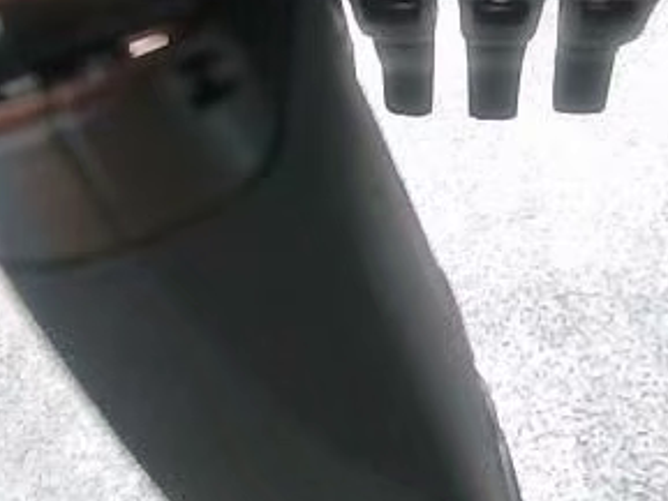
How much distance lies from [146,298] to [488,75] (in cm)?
14.0

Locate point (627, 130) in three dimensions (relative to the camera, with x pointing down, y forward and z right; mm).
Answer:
(-90, 501, 223)

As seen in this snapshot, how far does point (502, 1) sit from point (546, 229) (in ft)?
1.27

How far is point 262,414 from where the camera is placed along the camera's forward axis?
8.0 centimetres

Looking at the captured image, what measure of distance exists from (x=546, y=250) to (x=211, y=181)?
1.520 ft

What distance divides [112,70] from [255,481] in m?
0.05

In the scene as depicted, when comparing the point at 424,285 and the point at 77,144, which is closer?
the point at 77,144

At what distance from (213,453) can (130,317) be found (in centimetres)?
2.0

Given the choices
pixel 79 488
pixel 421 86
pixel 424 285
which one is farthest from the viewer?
pixel 79 488

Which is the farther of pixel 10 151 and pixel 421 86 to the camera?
pixel 421 86

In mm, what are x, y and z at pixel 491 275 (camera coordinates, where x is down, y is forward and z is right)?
(19, 515, 117)

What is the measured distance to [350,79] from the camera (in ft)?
0.25

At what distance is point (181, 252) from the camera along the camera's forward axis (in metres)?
0.07

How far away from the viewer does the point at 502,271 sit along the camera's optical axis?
51.2 cm

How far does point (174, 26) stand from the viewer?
0.06 m

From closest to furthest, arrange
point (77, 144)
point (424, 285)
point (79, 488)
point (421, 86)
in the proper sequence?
point (77, 144) → point (424, 285) → point (421, 86) → point (79, 488)

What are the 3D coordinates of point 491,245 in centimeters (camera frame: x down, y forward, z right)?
(-0.3, 52.4, 12.0)

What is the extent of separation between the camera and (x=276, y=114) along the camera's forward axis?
0.07m

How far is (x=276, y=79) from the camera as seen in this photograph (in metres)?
0.07

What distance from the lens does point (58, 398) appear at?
652 mm

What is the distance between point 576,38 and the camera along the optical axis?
15.9 centimetres

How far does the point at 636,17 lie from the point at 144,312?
5.05 inches
